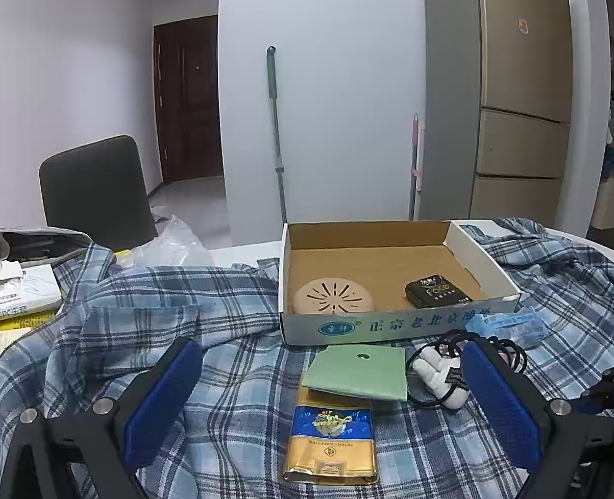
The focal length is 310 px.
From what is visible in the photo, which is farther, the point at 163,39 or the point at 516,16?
the point at 163,39

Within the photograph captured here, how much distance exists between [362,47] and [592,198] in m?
1.475

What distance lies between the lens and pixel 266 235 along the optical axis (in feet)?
4.995

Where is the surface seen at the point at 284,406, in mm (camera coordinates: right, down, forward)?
(-19, 119, 218)

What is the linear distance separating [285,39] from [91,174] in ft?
3.104

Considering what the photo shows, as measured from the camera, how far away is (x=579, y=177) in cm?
112.4

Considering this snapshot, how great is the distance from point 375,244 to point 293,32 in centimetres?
116.8

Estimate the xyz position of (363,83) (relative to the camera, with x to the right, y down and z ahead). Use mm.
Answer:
(240, -747, 1253)

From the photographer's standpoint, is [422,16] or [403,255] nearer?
[403,255]

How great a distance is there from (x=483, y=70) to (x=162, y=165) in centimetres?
388.7

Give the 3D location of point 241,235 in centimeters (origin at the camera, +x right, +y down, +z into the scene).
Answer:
(-31.8, -6.5, 150.5)

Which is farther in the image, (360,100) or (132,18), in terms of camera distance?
(132,18)

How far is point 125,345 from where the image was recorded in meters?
0.228

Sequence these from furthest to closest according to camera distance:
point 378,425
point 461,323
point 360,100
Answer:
point 360,100 > point 461,323 > point 378,425

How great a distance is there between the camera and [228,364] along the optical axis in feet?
0.838

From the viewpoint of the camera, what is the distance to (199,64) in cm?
322.6

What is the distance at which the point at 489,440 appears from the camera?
0.166 m

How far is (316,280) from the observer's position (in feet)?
1.106

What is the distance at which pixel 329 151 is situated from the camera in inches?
54.15

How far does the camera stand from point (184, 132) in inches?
141.31

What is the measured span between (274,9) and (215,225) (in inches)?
71.81

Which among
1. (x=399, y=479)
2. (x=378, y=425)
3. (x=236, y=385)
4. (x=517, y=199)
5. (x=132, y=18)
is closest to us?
(x=399, y=479)

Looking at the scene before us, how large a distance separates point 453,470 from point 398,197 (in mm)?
1472
